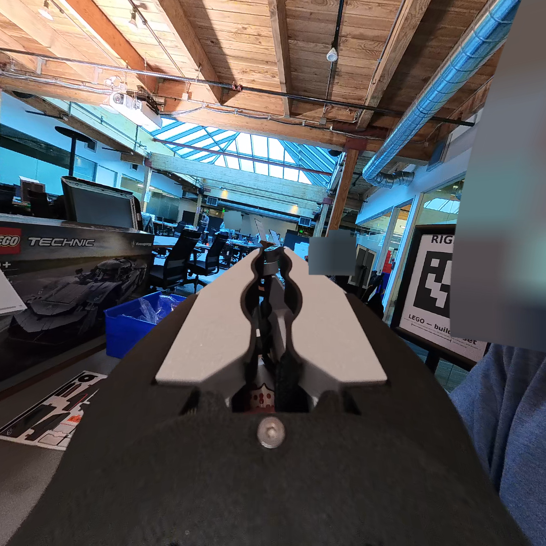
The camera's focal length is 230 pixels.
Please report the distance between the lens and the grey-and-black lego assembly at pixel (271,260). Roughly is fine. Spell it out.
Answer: Fifteen centimetres
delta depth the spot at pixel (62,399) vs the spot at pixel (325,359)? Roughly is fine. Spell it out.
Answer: Thirty centimetres
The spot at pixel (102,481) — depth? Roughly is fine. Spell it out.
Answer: Four centimetres
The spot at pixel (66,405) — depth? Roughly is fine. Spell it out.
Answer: Thirty-six centimetres
